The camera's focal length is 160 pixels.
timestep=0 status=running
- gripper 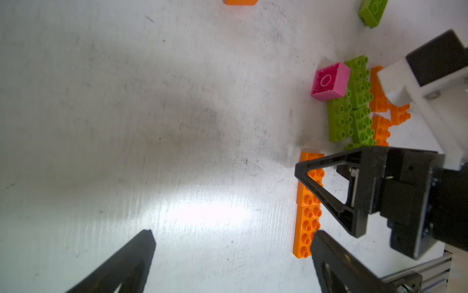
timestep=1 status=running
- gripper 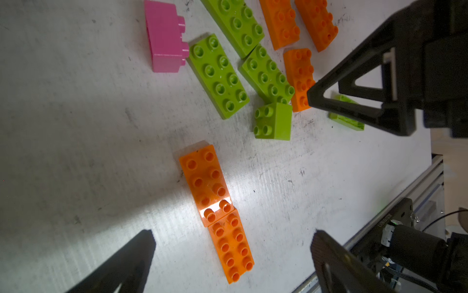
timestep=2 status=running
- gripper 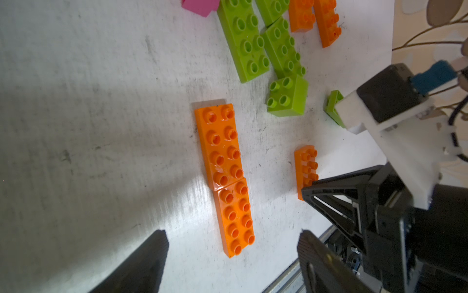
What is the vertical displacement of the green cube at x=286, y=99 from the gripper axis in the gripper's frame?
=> 0.056 meters up
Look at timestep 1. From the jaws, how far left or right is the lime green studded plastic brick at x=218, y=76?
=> 0.013 meters left
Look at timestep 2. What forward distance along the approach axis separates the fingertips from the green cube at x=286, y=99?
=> ~0.093 meters
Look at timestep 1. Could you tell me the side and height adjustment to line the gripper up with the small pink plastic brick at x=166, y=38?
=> 0.043 meters left; 0.098 meters up
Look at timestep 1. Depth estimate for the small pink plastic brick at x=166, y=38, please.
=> ~0.106 meters
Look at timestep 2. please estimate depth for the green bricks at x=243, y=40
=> ~0.134 meters
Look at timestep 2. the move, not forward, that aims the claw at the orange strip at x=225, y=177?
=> 0.006 meters left; 0.007 meters up
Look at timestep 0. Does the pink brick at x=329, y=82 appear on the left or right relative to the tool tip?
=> right
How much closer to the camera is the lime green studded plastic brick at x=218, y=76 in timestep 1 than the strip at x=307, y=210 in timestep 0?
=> 0.060 meters
